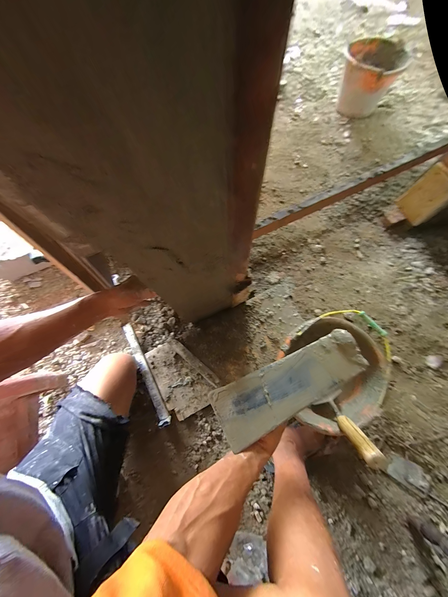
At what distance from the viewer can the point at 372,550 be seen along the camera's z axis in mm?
566

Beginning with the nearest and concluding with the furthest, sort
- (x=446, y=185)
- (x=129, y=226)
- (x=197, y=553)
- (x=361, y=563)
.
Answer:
1. (x=129, y=226)
2. (x=197, y=553)
3. (x=361, y=563)
4. (x=446, y=185)

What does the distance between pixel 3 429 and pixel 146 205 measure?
67.8 centimetres

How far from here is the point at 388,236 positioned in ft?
2.890

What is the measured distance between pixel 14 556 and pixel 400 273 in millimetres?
1106

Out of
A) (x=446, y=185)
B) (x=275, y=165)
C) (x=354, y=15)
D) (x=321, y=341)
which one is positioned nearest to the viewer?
(x=321, y=341)

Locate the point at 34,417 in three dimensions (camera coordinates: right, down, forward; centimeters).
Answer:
(-53.5, 33.6, 59.1)

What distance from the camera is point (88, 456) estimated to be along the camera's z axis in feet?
1.435

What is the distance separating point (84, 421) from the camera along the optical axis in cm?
47.3

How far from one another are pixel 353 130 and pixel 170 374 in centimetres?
135.6

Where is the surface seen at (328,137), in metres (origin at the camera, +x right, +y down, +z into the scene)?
(0.505, -0.775, 1.011)

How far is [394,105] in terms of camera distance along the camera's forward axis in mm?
1038

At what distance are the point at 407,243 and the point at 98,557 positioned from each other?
48.67 inches

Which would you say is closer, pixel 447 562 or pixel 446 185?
pixel 447 562

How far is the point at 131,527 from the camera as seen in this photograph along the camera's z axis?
0.363 m

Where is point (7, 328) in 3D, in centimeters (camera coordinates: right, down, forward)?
(-33.6, 4.6, 32.5)

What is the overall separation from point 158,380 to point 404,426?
78.8 cm

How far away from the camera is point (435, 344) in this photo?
72.1cm

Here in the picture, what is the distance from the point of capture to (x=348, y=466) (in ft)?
2.061

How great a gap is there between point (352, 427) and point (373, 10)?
2306 mm

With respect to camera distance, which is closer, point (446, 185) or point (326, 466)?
point (326, 466)

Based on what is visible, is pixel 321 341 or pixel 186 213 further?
pixel 321 341

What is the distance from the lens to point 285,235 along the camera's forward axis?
34.12 inches
